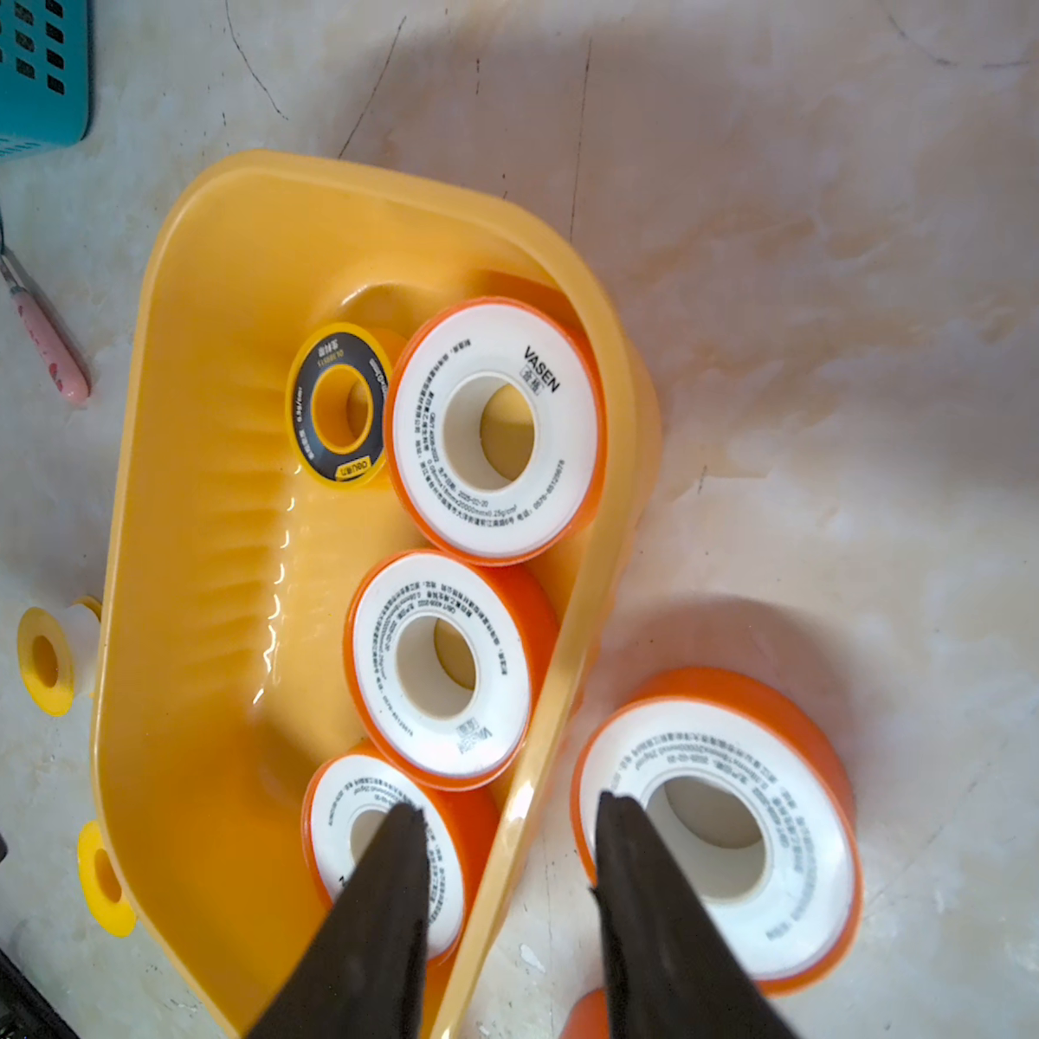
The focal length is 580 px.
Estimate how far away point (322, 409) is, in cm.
21.5
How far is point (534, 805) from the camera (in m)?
0.14
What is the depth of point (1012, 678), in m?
0.14
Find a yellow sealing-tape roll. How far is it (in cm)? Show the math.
Position in the image: (54, 636)
Opposite edges: (58, 613), (58, 716)
Size in pixels = 716 − 613 = 103 px
True size ≈ 5.5 cm
Depth = focal length × true size / size in pixels = 580 × 5.5 / 103 = 31.0 cm
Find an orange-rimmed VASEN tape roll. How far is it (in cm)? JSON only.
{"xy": [735, 777], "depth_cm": 14.6}
